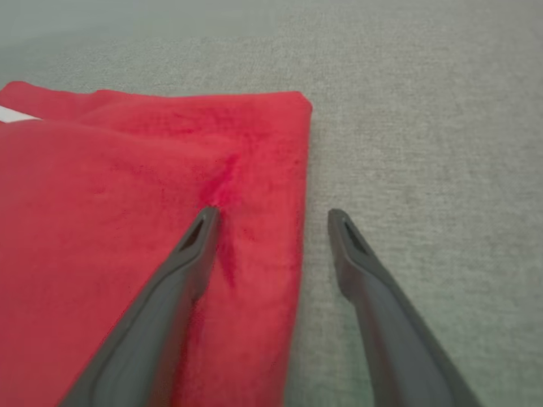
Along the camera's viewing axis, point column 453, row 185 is 107 mm out.
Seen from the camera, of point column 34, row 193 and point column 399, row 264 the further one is point column 34, row 193.
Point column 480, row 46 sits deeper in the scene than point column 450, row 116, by 30 mm.
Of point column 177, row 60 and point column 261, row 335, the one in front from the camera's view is point column 261, row 335.
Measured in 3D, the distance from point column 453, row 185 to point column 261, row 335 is 92 mm.
